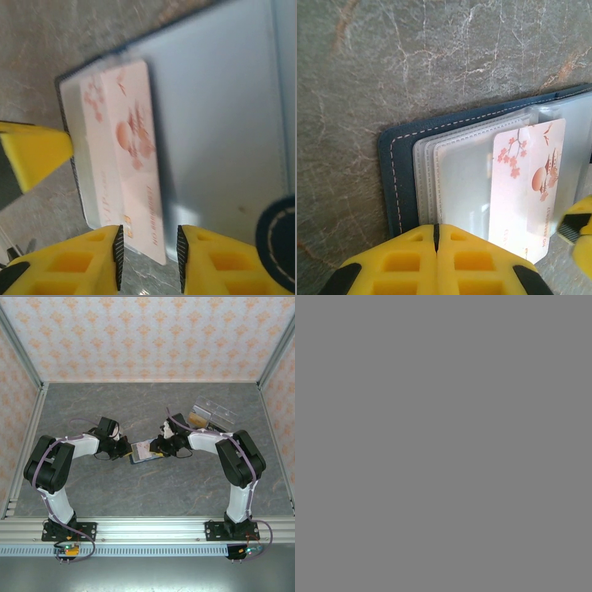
Under 2.9 inches from my fingertips to the card holder seen at (399, 178)? (Y/N) Y
